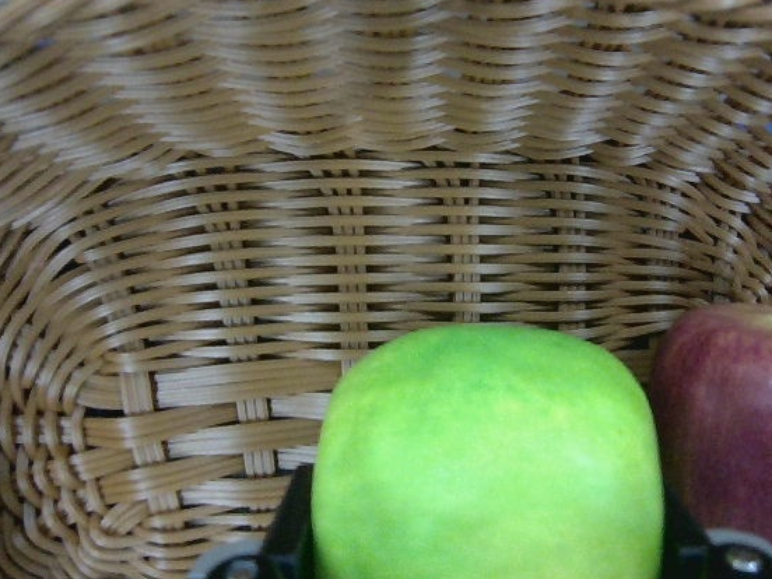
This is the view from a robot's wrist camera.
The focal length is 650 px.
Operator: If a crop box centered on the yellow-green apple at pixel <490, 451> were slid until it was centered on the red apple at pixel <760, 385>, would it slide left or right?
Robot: Right
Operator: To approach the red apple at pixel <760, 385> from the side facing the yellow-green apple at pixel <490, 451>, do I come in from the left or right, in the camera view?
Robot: Left
